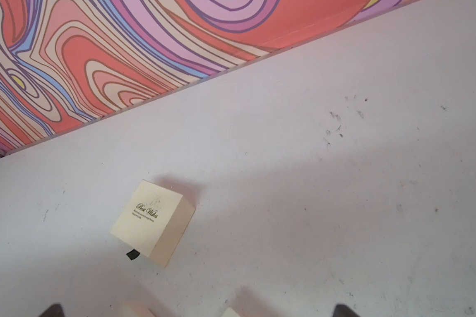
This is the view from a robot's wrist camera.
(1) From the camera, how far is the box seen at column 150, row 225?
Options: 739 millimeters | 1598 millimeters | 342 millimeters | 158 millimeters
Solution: 342 millimeters
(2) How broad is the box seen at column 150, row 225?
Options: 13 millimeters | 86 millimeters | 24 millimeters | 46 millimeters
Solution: 86 millimeters
